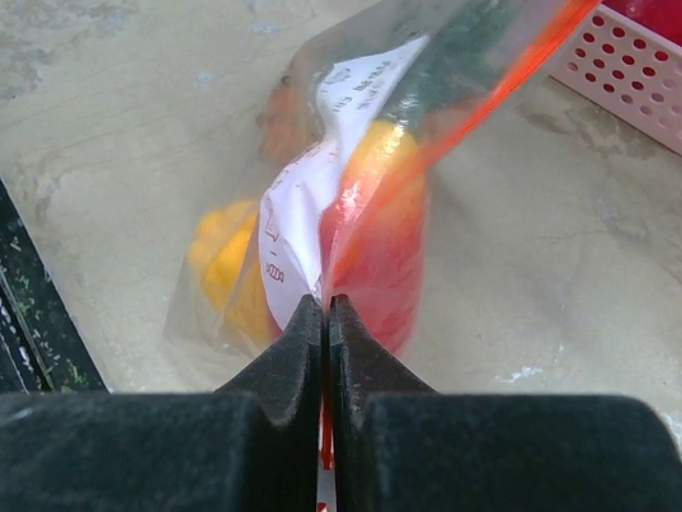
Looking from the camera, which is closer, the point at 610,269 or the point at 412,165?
the point at 412,165

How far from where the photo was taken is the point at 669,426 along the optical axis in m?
0.310

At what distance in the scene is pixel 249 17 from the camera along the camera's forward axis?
16.91 inches

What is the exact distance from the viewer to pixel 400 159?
14.9cm

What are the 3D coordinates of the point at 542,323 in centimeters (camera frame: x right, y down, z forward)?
(13.4, 4.5, 33.4)

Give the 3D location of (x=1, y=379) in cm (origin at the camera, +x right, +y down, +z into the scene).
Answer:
(-23.4, 8.5, 33.6)

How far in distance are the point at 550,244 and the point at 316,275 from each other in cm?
25.8

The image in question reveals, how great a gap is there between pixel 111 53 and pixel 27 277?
0.672 feet

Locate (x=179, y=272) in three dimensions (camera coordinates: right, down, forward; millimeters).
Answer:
(-117, 12, 359)

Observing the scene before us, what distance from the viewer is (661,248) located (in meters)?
0.345

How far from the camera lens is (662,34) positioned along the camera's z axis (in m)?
0.321

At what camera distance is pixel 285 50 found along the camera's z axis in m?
0.416

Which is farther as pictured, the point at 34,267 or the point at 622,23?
the point at 34,267

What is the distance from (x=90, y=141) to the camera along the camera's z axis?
399 mm

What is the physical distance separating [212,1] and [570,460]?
48.9cm

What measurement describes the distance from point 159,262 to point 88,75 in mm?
190

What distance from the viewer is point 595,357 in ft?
1.066

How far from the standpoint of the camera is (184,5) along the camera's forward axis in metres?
0.438

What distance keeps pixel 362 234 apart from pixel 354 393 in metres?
0.078

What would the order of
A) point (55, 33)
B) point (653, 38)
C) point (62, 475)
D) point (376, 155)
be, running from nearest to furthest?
point (62, 475), point (376, 155), point (653, 38), point (55, 33)

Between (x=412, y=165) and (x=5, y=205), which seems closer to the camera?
(x=412, y=165)

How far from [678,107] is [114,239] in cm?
40.6

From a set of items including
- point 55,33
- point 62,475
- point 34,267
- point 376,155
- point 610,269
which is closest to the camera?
point 62,475
